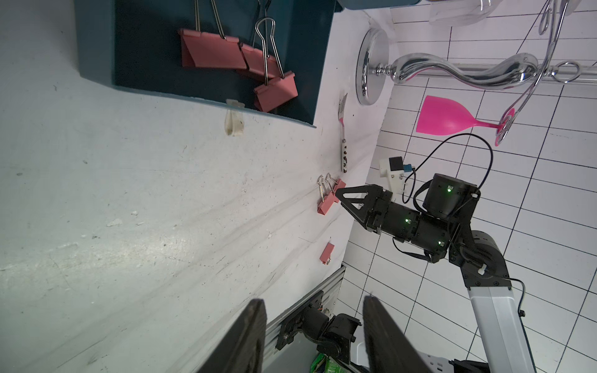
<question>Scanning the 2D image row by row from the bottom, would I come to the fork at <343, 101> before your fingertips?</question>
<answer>No</answer>
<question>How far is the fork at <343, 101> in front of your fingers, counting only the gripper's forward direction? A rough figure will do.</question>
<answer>Around 39 cm</answer>
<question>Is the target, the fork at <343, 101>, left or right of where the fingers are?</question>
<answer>Right</answer>
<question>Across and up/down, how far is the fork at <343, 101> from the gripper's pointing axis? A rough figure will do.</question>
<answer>Right 7 cm; up 4 cm</answer>
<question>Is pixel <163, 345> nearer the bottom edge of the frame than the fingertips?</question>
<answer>Yes</answer>
